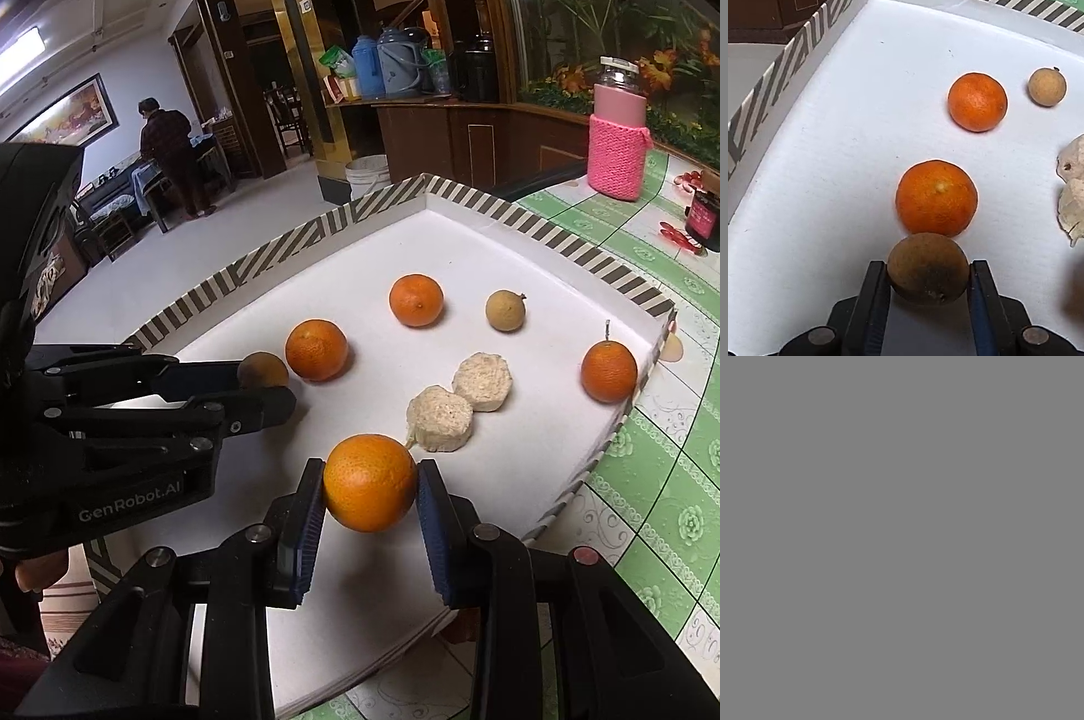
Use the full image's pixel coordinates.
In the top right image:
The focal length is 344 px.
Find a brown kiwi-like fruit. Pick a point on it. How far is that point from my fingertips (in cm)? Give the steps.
Where the fingertips would meet: pixel (926, 272), depth ≈ 13.1 cm
Brown kiwi-like fruit: pixel (927, 267), depth ≈ 10.9 cm
Ahead = object depth - fingertip depth = 10.9 - 13.1 = -2.2 cm
Right of the fingertips ≈ 0.0 cm
Down from the fingertips ≈ -0.7 cm
Distance = √(ahead² + right² + down²) = √((-2.2)² + 0.0² + (-0.7)²) = 2.3 cm
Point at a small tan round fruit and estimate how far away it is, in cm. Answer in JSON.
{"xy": [1047, 86], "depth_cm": 18.6}
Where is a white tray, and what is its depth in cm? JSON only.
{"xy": [811, 174], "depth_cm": 15.3}
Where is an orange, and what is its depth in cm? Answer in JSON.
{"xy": [936, 198], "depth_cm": 12.8}
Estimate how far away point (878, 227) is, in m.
0.146
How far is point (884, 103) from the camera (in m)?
0.182
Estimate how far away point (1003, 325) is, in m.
0.083
